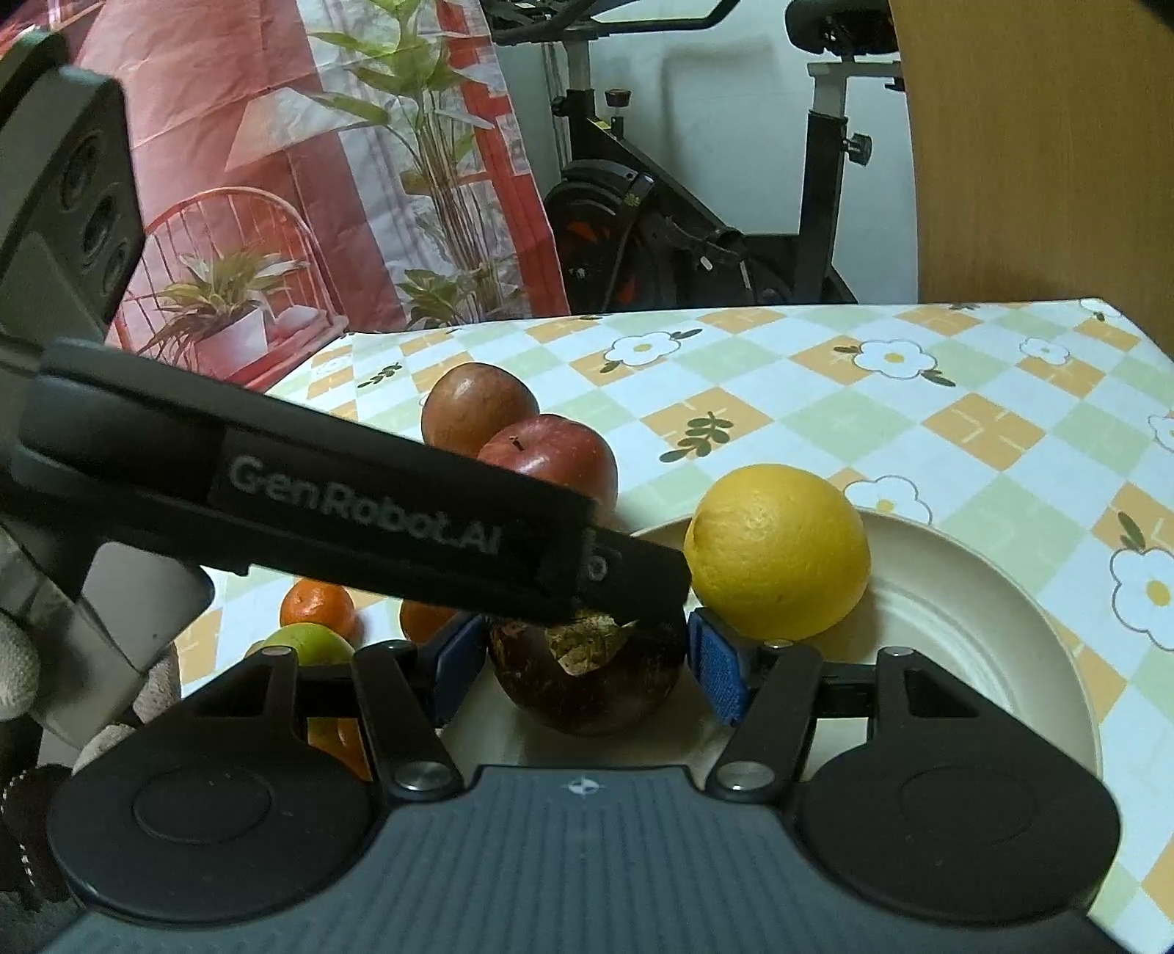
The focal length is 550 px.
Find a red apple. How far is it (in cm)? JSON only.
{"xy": [552, 448], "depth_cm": 20.1}
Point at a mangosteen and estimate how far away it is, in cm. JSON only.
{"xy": [593, 674], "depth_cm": 11.7}
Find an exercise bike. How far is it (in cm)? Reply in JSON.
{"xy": [637, 243], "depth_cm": 108.2}
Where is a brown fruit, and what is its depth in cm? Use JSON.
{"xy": [475, 398], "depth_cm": 26.7}
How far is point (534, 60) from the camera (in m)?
1.190
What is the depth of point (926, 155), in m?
0.357
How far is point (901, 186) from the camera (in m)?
0.823
